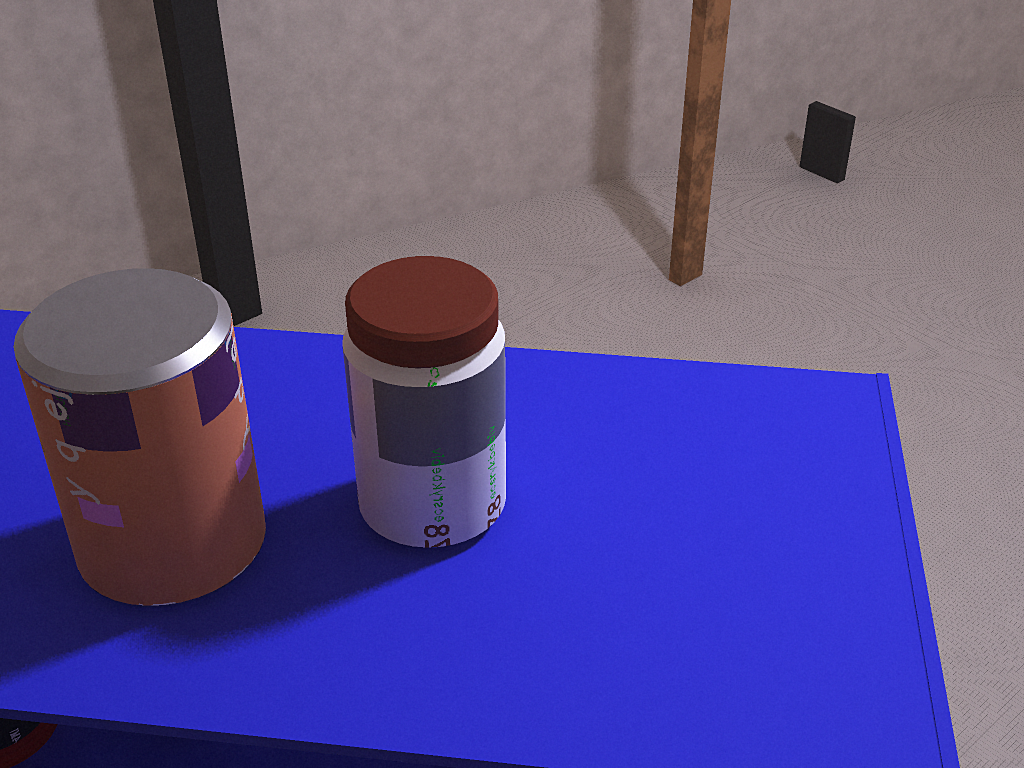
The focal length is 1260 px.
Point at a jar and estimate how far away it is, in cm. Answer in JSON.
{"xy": [426, 399], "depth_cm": 45.1}
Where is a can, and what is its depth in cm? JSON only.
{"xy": [145, 433], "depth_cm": 42.5}
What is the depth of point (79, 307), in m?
0.444
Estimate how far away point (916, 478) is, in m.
2.648
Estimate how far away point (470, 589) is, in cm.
48.6
